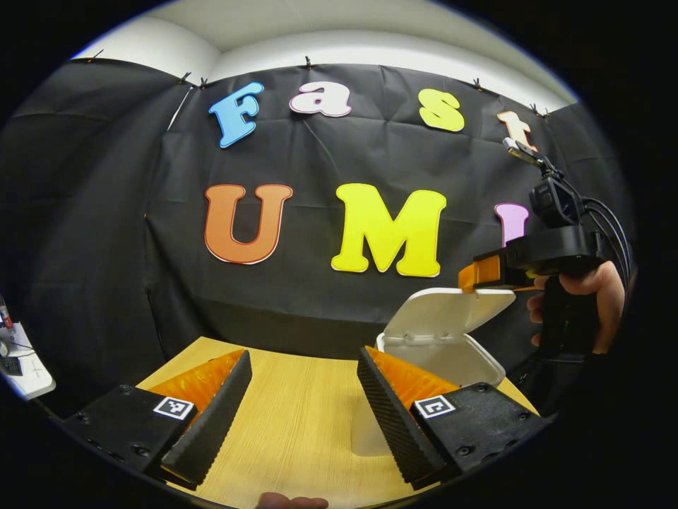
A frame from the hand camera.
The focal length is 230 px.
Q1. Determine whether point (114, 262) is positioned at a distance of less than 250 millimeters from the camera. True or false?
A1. False.

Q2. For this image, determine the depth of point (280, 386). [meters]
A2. 0.478

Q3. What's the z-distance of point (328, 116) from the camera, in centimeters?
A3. 63.9

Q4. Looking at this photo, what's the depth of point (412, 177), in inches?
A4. 25.2

